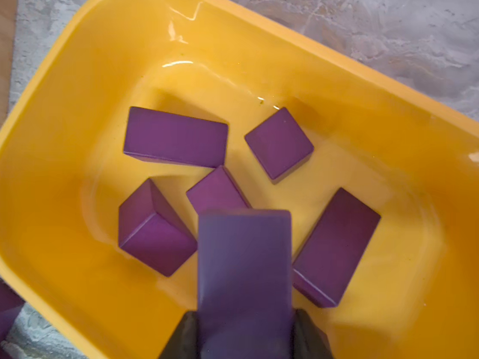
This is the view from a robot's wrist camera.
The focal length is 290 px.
Question: Give the true size of the purple bar near (170, 138) along its longest axis. (Unit: m) Leave out the unit.
Answer: 0.064

Question: What would you say the width of the purple bar near (170, 138) is in m? Leave out the unit.
Answer: 0.030

Question: Along whichever side is longest, how long is the purple cube near (330, 254) in m? Leave out the unit.
Answer: 0.061

Question: What's the depth of the purple cube near (330, 254) in this frame in m? Leave out the unit.
Answer: 0.164

